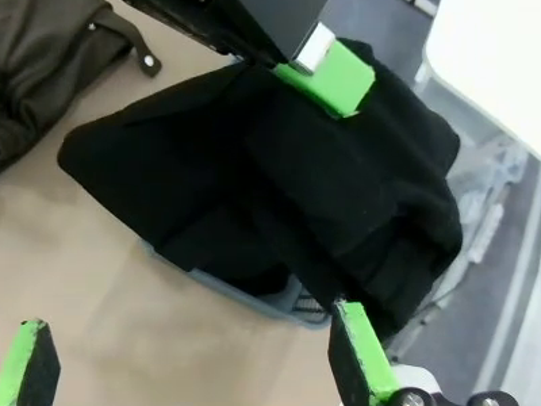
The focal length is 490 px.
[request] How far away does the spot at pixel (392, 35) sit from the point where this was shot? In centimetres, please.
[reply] 191.4
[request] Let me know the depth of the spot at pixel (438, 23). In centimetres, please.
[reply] 82.7
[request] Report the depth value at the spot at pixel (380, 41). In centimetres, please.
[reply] 188.8
